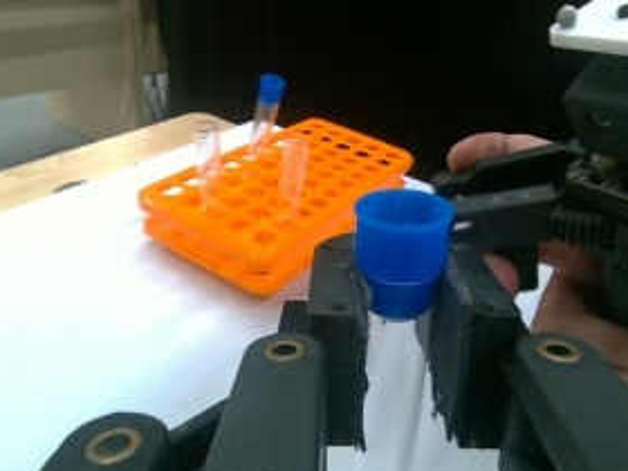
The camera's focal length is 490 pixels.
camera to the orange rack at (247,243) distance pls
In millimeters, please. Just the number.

322

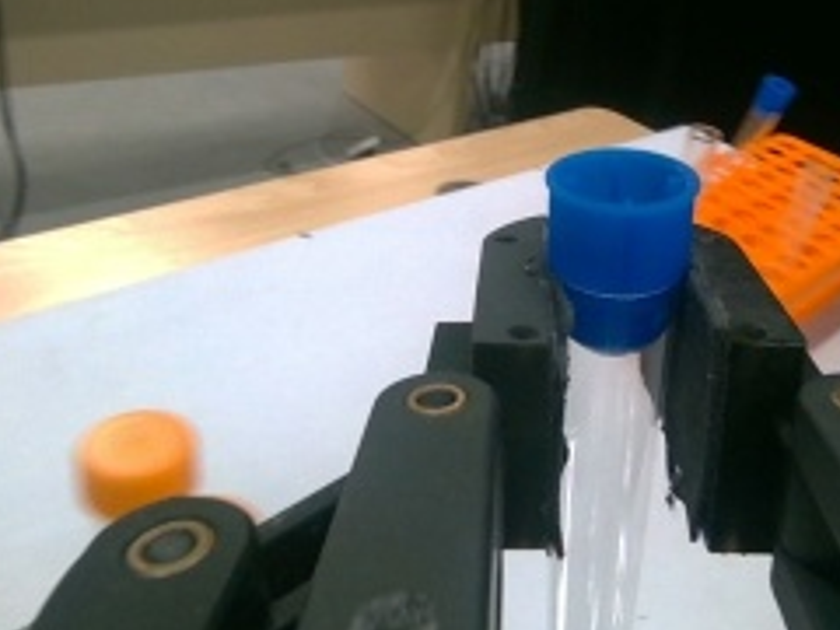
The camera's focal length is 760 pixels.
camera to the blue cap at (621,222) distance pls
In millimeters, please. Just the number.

88

